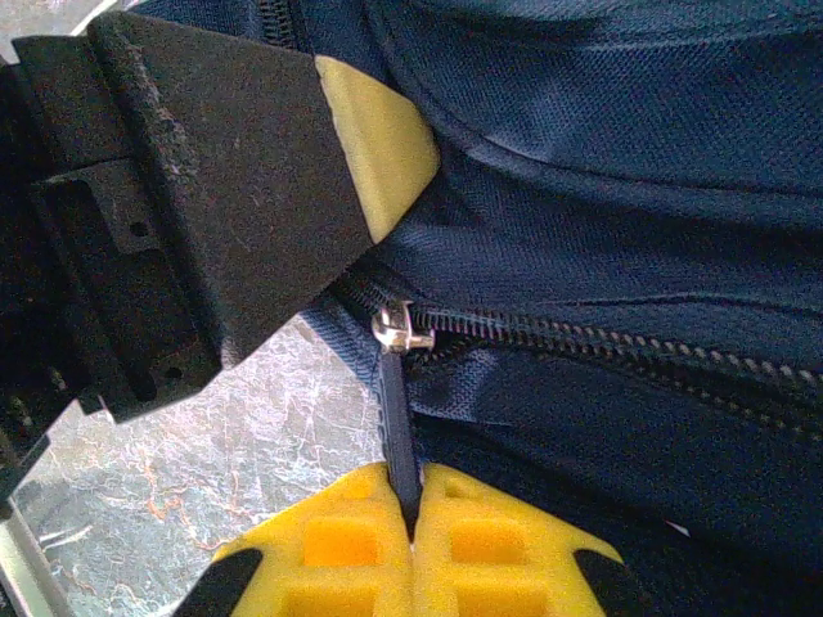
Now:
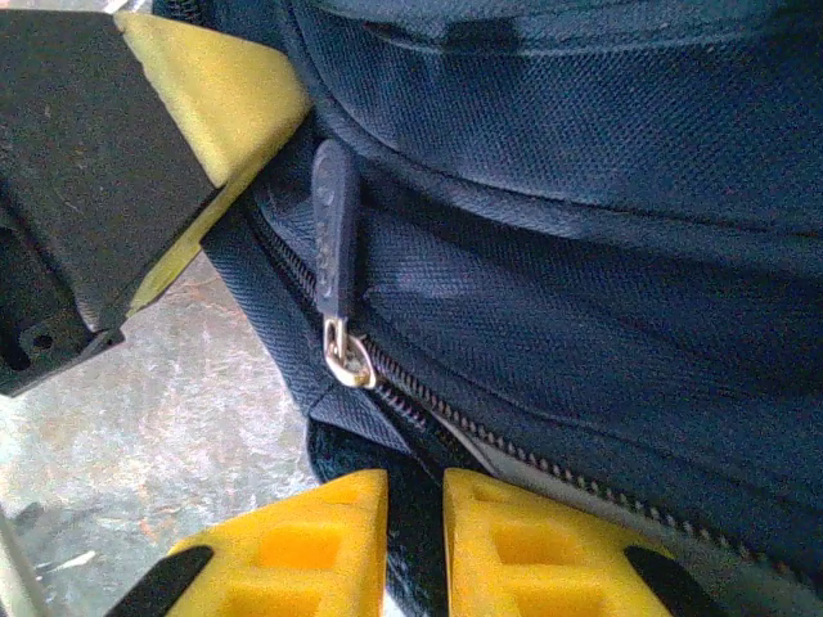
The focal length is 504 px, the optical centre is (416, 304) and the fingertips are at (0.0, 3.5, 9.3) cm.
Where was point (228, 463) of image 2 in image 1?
[233, 448]
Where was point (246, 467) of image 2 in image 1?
[251, 452]
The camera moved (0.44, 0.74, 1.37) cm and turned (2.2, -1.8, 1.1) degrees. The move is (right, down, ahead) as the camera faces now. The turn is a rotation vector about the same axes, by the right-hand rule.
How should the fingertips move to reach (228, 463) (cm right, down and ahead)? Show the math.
In image 1: (233, 448)
Lens distortion: small
Without the rotation = (233, 448) rotated by (-2.2, 1.8, -1.1) degrees = (252, 471)
Parallax in x = 252 - 228 = 24 px
Pixels from centre = 252 - 416 = -164 px
Depth = (focal length · move right - pixels from centre · move ahead) / parallax = (504 · 0.44 - (-164) · 1.37) / 24 = (221.76 - (-224.68)) / 24 = 446.44 / 24 = 18.6 cm
Right of the camera = (x - centre x) · depth / focal length = (228 - 416) · 18.6 / 504 = -6.9 cm
Down from the camera = (y - centre y) · depth / focal length = (463 - 304) · 18.6 / 504 = 5.9 cm
Offset = (right, down, depth) - fingertips = (-6.9, 5.9, 18.6) - (0.0, 3.5, 9.3) = (-6.9, 2.4, 9.3) cm
Between the fingers? no
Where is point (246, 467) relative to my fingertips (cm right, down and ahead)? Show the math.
In image 1: (251, 452)
Lens distortion: small
Without the rotation = (251, 452) rotated by (-2.2, 1.8, -1.1) degrees = (270, 475)
Parallax in x = 270 - 246 = 24 px
Pixels from centre = 270 - 416 = -146 px
Depth = (focal length · move right - pixels from centre · move ahead) / parallax = (504 · 0.44 - (-146) · 1.37) / 24 = (221.76 - (-200.02)) / 24 = 421.78 / 24 = 17.6 cm
Right of the camera = (x - centre x) · depth / focal length = (246 - 416) · 17.6 / 504 = -5.9 cm
Down from the camera = (y - centre y) · depth / focal length = (467 - 304) · 17.6 / 504 = 5.7 cm
Offset = (right, down, depth) - fingertips = (-5.9, 5.7, 17.6) - (0.0, 3.5, 9.3) = (-5.9, 2.2, 8.3) cm
Between the fingers? no
